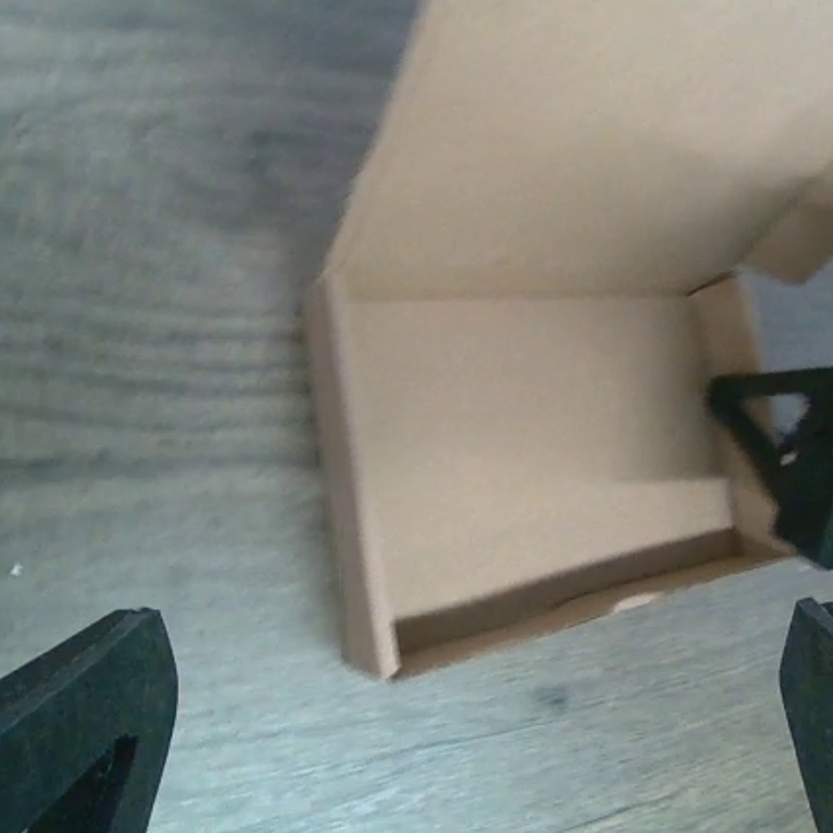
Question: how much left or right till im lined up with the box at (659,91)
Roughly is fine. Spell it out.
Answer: Right: six centimetres.

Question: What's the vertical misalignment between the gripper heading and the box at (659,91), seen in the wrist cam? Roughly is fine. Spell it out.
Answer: Up: five centimetres.

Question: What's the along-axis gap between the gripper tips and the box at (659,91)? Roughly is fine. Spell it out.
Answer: Eighteen centimetres.

